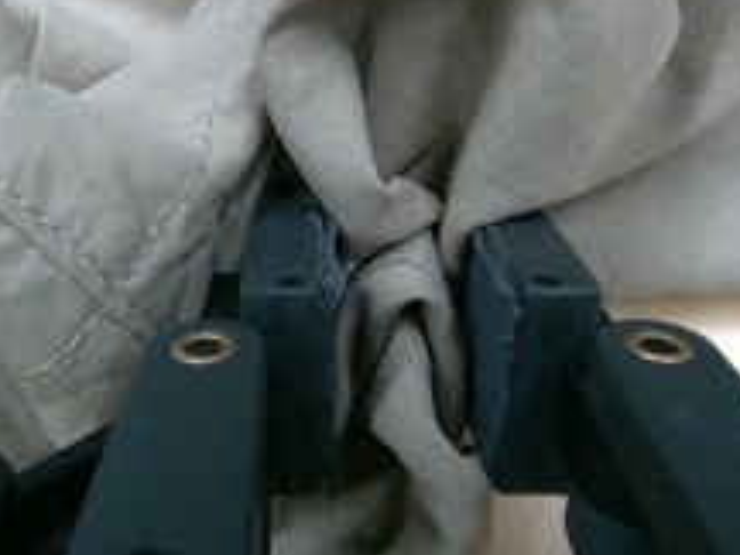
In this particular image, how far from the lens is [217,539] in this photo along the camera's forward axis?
0.053 m

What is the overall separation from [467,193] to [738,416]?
4.4cm

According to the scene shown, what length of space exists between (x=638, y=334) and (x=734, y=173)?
2.43 inches

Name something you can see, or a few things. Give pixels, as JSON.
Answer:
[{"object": "garment", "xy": [128, 18]}]

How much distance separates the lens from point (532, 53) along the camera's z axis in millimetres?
93

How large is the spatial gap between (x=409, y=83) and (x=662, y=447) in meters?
0.061

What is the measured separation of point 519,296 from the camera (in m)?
0.082

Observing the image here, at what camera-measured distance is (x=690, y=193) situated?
0.416 feet

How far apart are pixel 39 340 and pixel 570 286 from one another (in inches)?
2.62

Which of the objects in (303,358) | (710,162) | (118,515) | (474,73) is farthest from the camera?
(710,162)

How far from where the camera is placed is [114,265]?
0.315ft

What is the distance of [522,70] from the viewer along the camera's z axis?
94 millimetres

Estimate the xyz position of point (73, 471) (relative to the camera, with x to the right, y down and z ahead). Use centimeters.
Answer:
(-2.8, 1.8, 7.0)

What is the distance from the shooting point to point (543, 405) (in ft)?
0.277

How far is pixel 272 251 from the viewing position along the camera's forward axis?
0.089 m

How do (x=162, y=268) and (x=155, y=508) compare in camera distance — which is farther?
(x=162, y=268)

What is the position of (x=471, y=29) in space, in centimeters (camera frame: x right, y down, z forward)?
(1.4, -3.4, 10.1)
